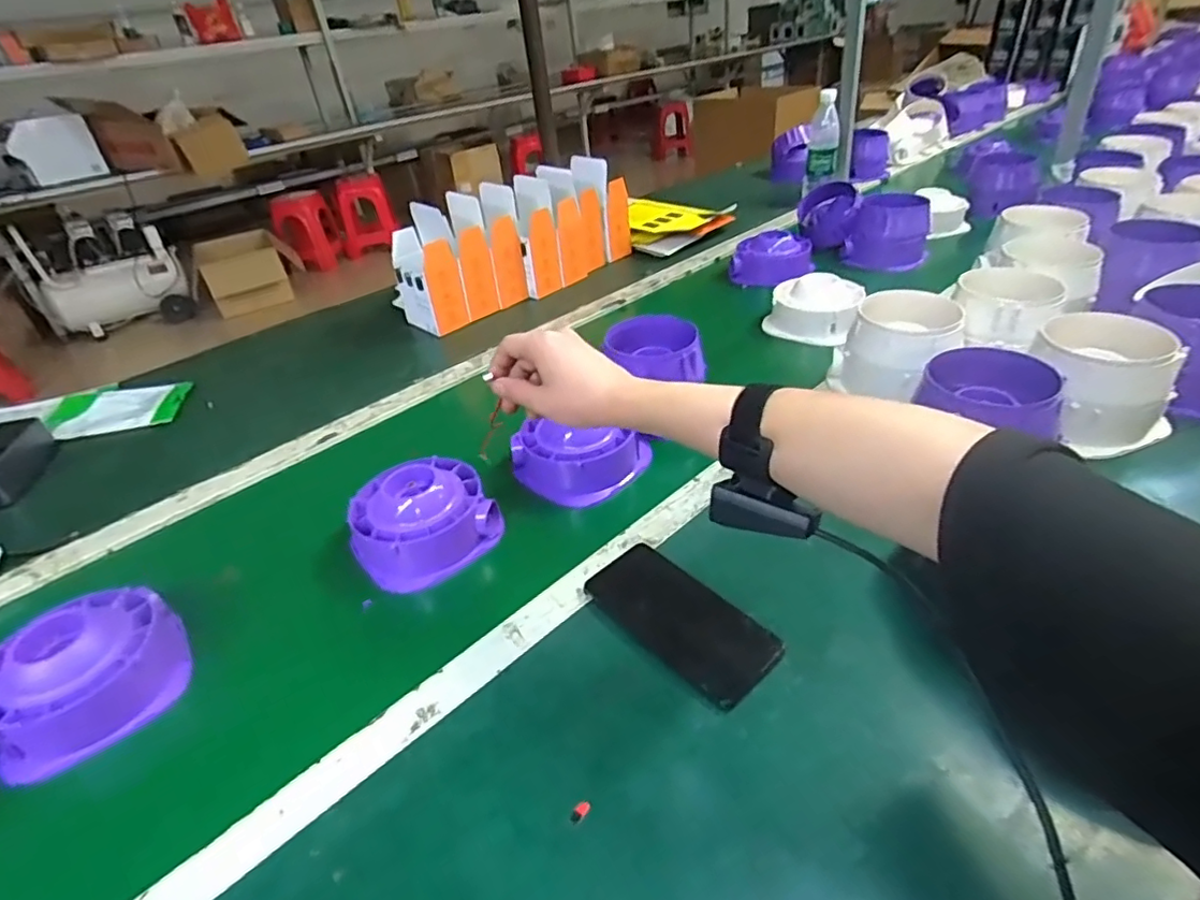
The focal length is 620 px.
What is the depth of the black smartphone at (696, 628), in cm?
50.6
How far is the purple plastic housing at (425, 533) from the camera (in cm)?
61.6
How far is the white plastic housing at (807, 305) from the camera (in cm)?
91.2
